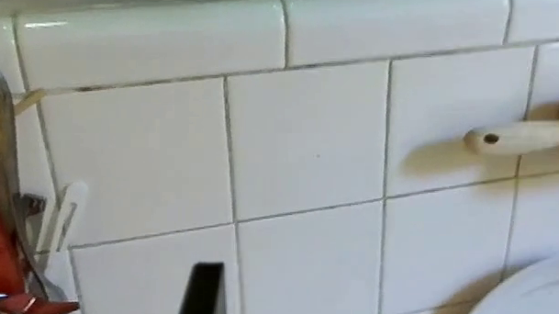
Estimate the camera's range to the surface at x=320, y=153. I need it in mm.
Approximately 458 mm

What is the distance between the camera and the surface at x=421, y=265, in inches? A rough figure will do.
Approximately 20 in

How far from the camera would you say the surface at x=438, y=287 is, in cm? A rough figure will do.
Approximately 53 cm

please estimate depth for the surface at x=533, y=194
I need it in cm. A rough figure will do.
Approximately 52 cm

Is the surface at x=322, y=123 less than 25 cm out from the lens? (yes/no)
No

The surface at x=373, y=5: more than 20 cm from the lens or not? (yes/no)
Yes

